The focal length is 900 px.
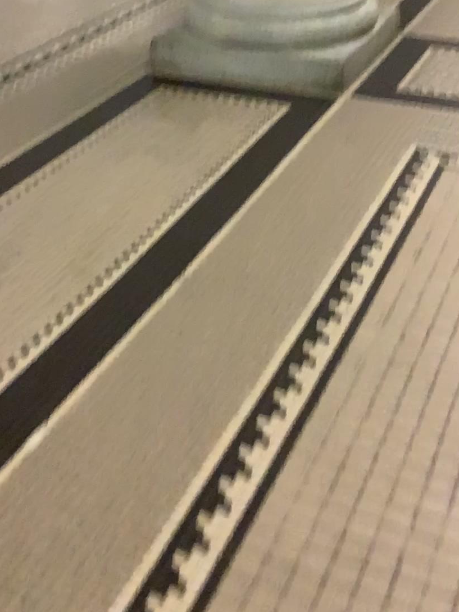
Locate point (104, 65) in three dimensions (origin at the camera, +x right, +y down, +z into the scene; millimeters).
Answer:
(-459, -877, 3204)

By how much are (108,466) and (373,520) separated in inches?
17.1

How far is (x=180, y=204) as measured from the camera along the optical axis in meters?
2.29

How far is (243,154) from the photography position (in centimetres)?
255

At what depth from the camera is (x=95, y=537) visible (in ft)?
4.54

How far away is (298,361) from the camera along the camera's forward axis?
1.74 metres

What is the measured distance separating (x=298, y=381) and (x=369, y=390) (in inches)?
5.2

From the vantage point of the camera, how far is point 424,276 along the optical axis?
6.54ft

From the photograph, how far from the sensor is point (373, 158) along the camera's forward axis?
8.23 feet

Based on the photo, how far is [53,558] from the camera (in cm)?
135

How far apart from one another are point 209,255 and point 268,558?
0.88 meters

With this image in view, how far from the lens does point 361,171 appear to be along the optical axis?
2.44m

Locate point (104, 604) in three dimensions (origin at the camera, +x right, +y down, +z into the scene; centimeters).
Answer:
(-17, 41, 128)

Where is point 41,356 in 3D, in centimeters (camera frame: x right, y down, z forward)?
(-37, 10, 175)

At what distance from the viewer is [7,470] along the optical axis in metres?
1.51

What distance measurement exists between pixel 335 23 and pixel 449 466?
1.89 m
